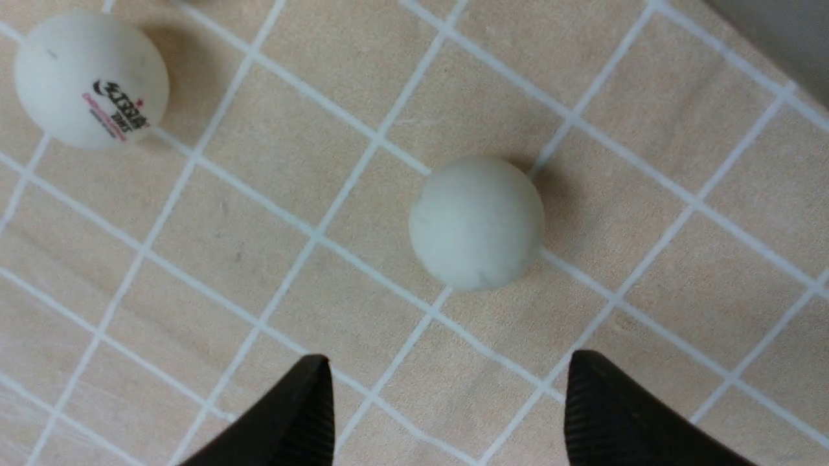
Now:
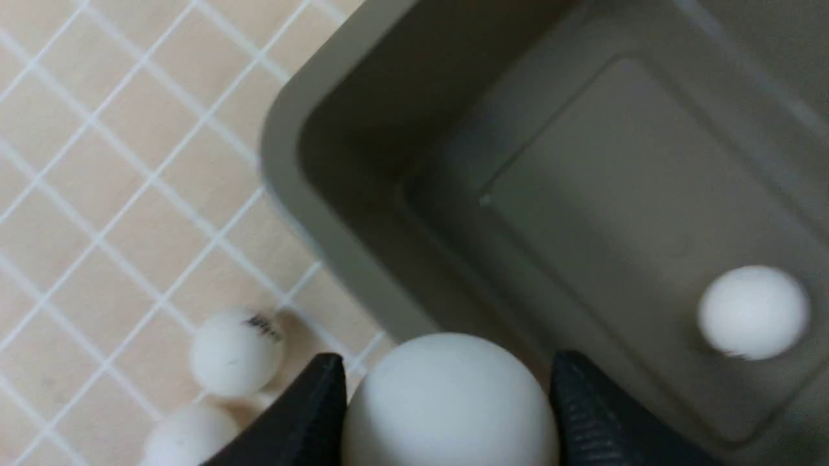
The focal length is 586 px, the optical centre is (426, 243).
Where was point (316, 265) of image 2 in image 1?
out of view
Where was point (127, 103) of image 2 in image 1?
out of view
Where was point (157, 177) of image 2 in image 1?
out of view
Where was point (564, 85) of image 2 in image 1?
out of view
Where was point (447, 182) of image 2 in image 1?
out of view
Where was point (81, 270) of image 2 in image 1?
out of view
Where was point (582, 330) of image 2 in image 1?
out of view
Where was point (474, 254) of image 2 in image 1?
out of view
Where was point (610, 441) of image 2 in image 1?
on the gripper
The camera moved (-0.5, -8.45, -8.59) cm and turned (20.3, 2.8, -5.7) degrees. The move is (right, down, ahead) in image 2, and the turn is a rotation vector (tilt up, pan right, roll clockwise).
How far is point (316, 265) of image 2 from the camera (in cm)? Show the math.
Same point in image 1: out of view, so can't triangulate
Depth ≈ 29.2 cm
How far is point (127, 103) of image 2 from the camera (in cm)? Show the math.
Same point in image 1: out of view, so can't triangulate
Depth ≈ 30.7 cm
